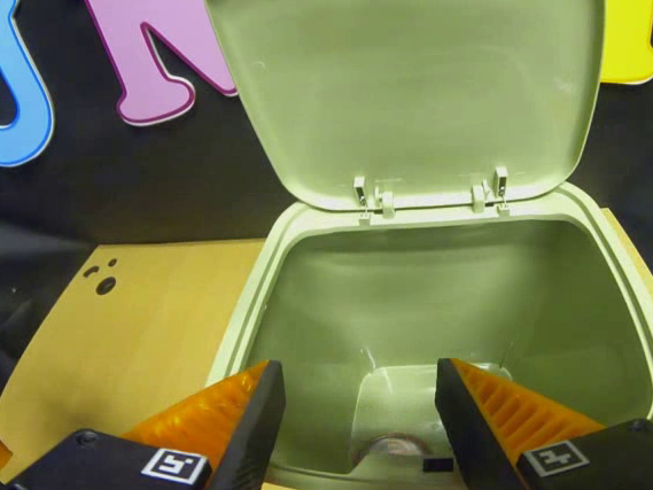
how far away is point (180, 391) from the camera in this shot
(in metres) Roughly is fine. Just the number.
0.45

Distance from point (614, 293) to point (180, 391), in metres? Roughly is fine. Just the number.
0.50

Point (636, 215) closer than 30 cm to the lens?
no

